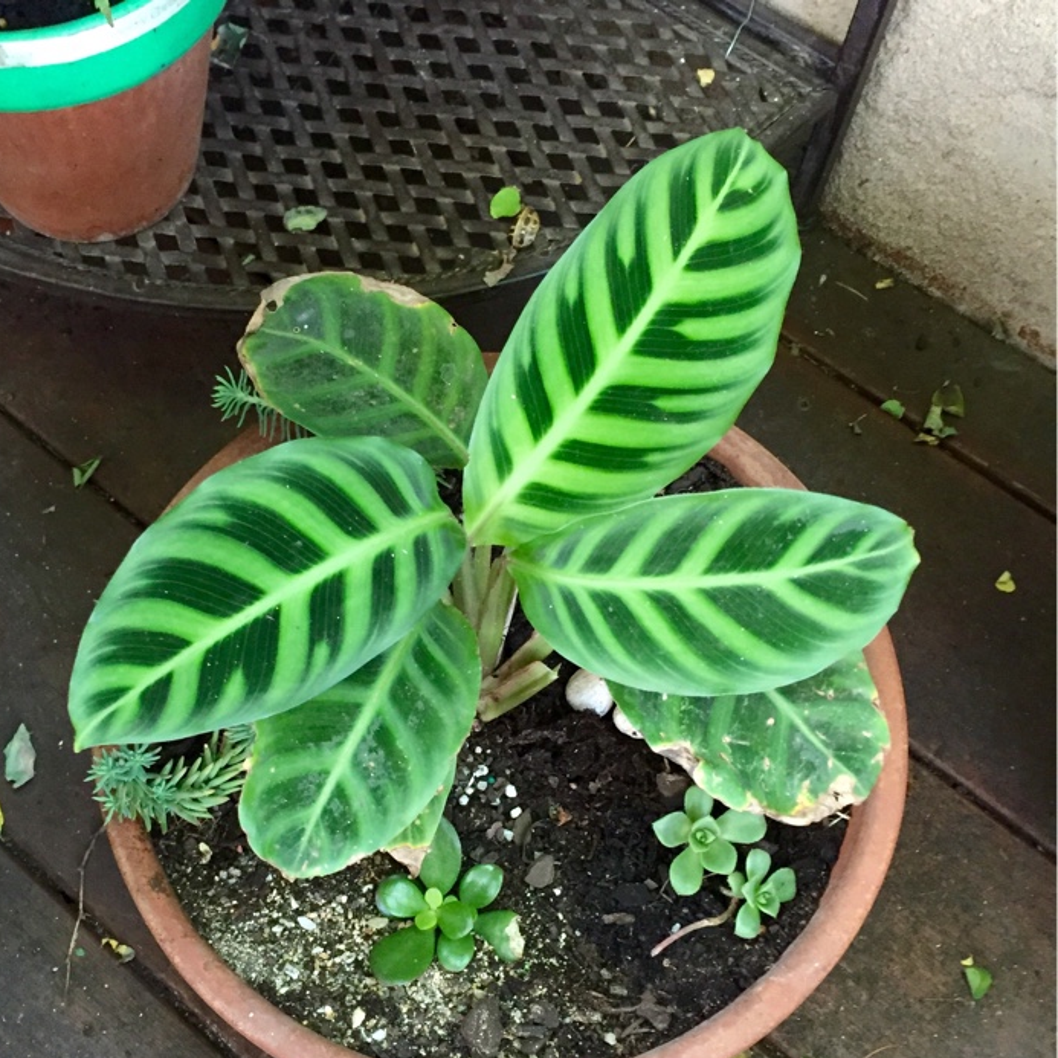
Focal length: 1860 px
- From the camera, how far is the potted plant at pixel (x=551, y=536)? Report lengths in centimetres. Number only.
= 71.6
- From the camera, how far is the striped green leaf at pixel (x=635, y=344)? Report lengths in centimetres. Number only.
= 67.4
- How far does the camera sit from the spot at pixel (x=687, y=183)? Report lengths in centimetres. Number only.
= 66.1
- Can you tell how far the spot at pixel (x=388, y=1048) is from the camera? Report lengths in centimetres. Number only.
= 85.8
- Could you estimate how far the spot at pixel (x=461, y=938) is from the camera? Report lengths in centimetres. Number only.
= 85.5
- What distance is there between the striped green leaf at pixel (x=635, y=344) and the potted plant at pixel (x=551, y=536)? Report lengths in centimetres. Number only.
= 8.5
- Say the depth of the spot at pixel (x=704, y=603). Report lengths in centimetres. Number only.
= 66.7
